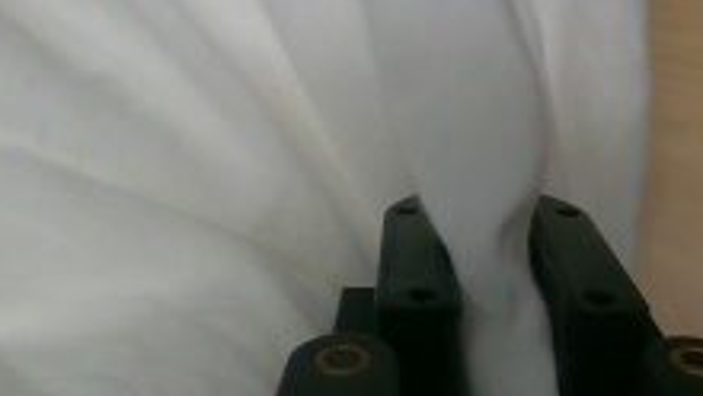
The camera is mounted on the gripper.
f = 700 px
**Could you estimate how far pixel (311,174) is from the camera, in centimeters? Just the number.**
12.9

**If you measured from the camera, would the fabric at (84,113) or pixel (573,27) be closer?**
pixel (573,27)

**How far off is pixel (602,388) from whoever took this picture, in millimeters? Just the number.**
71

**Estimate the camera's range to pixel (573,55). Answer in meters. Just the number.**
0.125

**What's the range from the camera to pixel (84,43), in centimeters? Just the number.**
16.9

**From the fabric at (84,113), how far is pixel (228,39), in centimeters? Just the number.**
3.6

